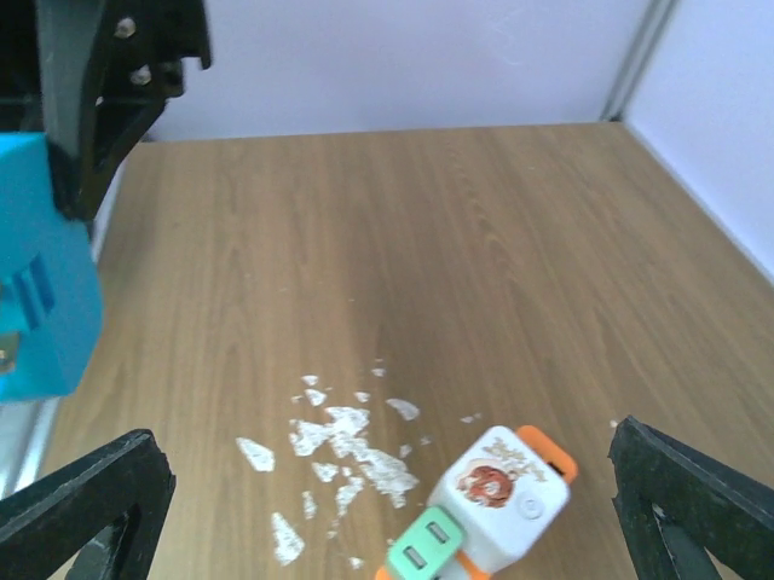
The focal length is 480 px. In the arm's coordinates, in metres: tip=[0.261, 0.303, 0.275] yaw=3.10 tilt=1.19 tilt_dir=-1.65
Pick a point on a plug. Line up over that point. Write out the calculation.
Plug: pixel (431, 543)
Where the gripper would land: below the image
Gap right in the image ≈ 0.038 m
Gap up in the image ≈ 0.029 m
Image right, in the arm's axes = (cos(yaw), sin(yaw)) = (cos(3.10), sin(3.10)) = (-0.999, 0.042)
Image up, in the arm's axes = (-sin(yaw), cos(yaw)) = (-0.042, -0.999)
Move = gap right × image right + gap up × image up = 0.038 × (-0.999, 0.042) + 0.029 × (-0.042, -0.999) = (-0.039, -0.027) m
New position = tip + move = (0.261, 0.303) + (-0.039, -0.027) = (0.222, 0.276) m
Length of the move = √((-0.039)² + (-0.027)²) = 0.047 m
Lined up to begin with (within 0.02 m)? 0.047 ≥ 0.02, so no
